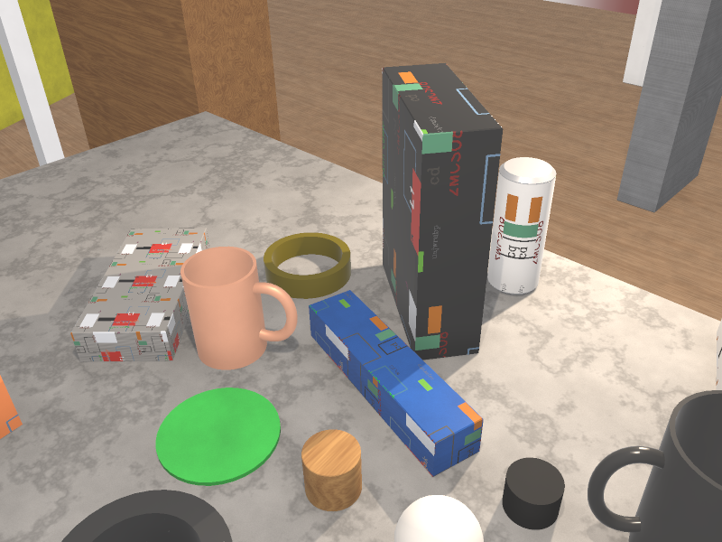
- the can at pixel (520, 224) vs the box at pixel (397, 383) nearer: the box
- point (201, 458) vs point (640, 317) nearer: point (201, 458)
- the mug at pixel (230, 307) vs point (555, 244) nearer: the mug at pixel (230, 307)
- point (264, 226) vs point (302, 452) nearer: point (302, 452)
- point (179, 331) vs point (135, 172) nearer: point (179, 331)
